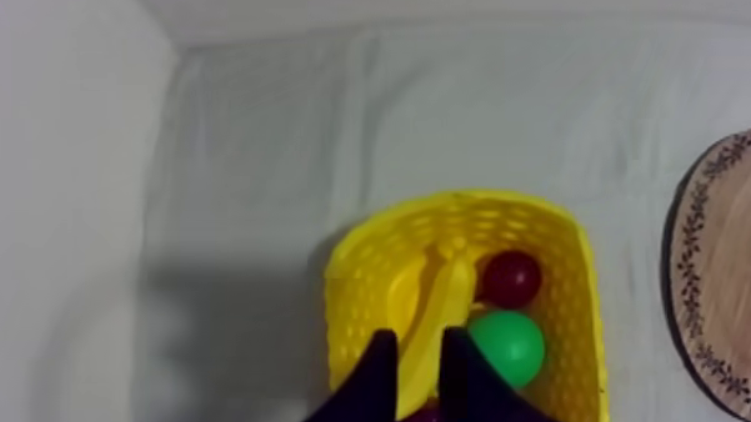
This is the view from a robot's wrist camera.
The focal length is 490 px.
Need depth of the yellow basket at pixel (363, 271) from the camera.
The range from the camera to the yellow basket at pixel (363, 271) is 36.7 cm.
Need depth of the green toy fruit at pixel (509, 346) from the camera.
The range from the camera to the green toy fruit at pixel (509, 346) is 34.1 cm.
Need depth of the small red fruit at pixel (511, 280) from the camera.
The range from the camera to the small red fruit at pixel (511, 280) is 37.6 cm.
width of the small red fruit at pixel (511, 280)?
A gripper closing on the small red fruit at pixel (511, 280) needs an opening of about 4.9 cm.
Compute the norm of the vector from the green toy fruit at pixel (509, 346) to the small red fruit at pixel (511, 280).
Taking depth into account, the green toy fruit at pixel (509, 346) and the small red fruit at pixel (511, 280) are 5.7 cm apart.
